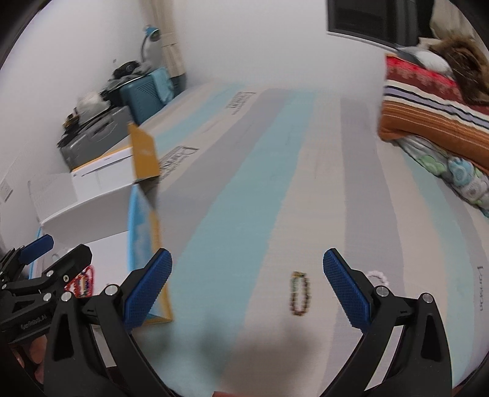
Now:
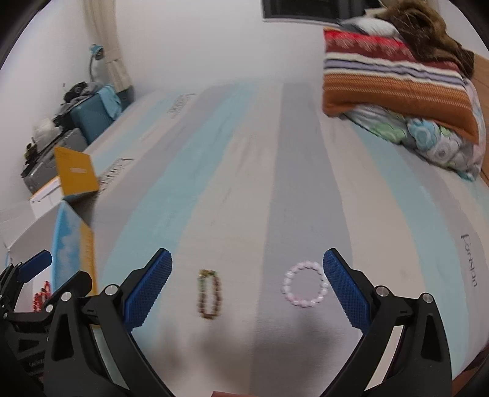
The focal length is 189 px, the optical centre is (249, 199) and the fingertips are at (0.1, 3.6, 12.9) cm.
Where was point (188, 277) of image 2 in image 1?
[280, 277]
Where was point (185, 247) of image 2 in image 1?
[274, 248]
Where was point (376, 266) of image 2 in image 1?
[418, 280]
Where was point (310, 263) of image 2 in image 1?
[377, 272]
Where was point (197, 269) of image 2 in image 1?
[290, 270]
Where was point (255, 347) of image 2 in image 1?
[332, 345]
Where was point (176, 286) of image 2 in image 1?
[268, 285]
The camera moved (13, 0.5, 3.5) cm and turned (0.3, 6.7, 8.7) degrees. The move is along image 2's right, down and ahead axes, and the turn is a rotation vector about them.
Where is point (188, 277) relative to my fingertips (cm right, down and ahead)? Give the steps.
Same point in image 1: (280, 277)
Lens distortion: too large to triangulate
Depth: about 26.4 cm
Right of the camera: about -9.4 cm
Down from the camera: about 12.1 cm
Offset = (right, down, depth) - fingertips = (-9.4, 12.1, 26.4) - (0.1, 3.6, 12.9) = (-9.5, 8.5, 13.5) cm
Between the fingers? no
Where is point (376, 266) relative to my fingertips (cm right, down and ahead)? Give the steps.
Same point in image 1: (418, 280)
Lens distortion: too large to triangulate
Depth: about 24.5 cm
Right of the camera: about 20.9 cm
Down from the camera: about 11.1 cm
Offset = (right, down, depth) - fingertips = (20.9, 11.1, 24.5) - (0.1, 3.6, 12.9) = (20.8, 7.5, 11.6) cm
Between the fingers? no
